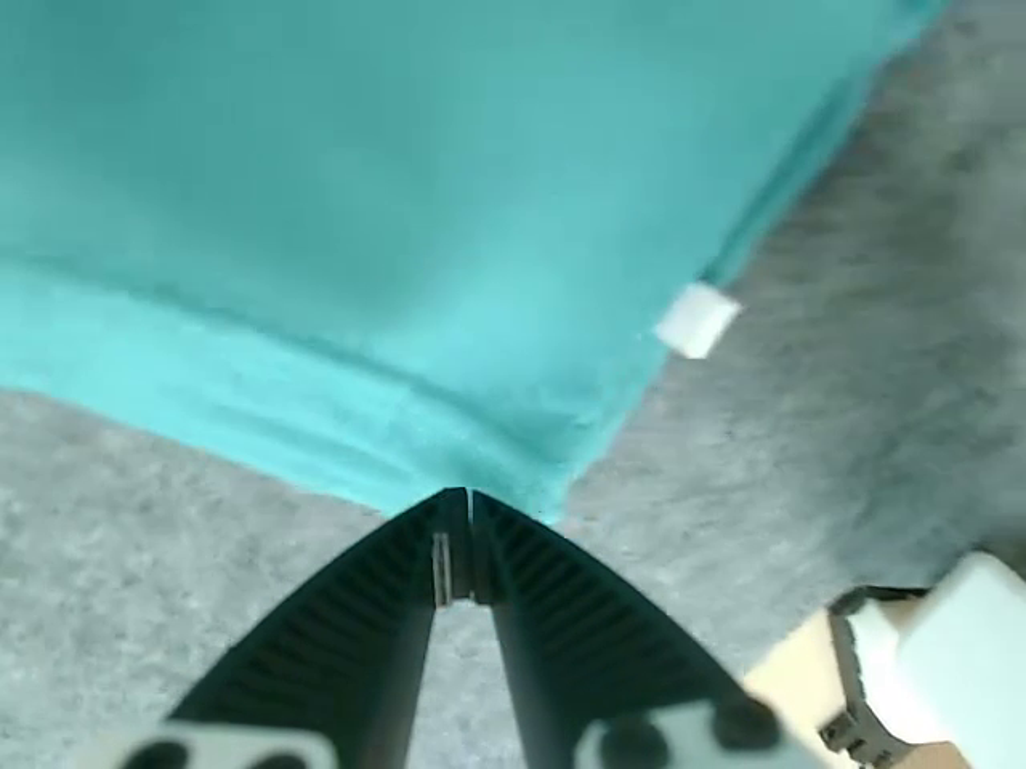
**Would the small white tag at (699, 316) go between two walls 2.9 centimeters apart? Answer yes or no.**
yes

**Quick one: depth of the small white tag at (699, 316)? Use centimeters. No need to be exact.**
about 17 centimeters

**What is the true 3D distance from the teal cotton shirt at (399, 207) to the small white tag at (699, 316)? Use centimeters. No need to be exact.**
about 7 centimeters

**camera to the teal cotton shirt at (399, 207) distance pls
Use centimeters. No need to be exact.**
about 15 centimeters

